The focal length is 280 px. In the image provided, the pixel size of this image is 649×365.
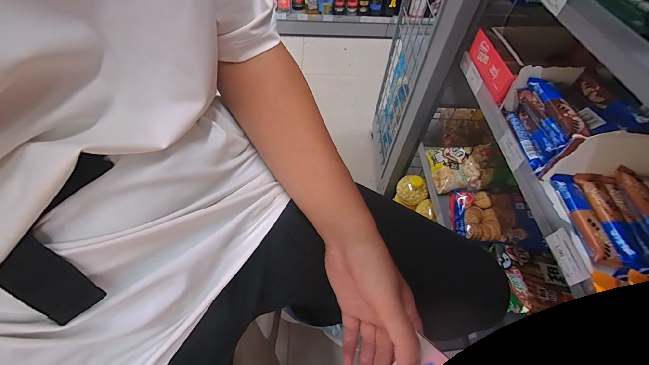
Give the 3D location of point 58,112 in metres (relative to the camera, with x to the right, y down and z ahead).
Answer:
(-0.164, -0.043, 0.174)

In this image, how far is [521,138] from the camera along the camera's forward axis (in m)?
0.369

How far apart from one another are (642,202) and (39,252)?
0.523 m

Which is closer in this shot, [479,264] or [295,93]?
[295,93]

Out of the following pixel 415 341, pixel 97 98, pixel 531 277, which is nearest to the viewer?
pixel 97 98

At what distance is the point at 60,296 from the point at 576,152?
18.21 inches

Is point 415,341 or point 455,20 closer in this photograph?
point 415,341

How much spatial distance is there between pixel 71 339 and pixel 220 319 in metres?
0.112

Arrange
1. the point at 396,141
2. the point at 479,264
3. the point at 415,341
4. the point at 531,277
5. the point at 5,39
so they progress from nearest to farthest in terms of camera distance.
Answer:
the point at 5,39, the point at 415,341, the point at 479,264, the point at 531,277, the point at 396,141

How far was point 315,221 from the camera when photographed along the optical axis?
11.85 inches

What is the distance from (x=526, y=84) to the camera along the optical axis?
378 millimetres

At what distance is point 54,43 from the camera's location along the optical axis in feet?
0.530

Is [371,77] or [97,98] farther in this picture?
[371,77]

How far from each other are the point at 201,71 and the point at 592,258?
0.396 meters

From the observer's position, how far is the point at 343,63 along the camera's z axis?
1.583 metres

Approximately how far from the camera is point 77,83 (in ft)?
0.593

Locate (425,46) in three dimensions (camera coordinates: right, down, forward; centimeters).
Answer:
(21.5, -28.9, 60.3)

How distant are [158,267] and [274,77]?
20.4cm

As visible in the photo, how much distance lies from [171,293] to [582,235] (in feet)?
1.302

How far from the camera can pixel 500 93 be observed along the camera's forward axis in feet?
1.310

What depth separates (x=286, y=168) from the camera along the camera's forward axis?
299 millimetres

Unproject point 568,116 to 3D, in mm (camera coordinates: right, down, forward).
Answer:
(275, -74, 318)

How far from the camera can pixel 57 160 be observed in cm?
15.8
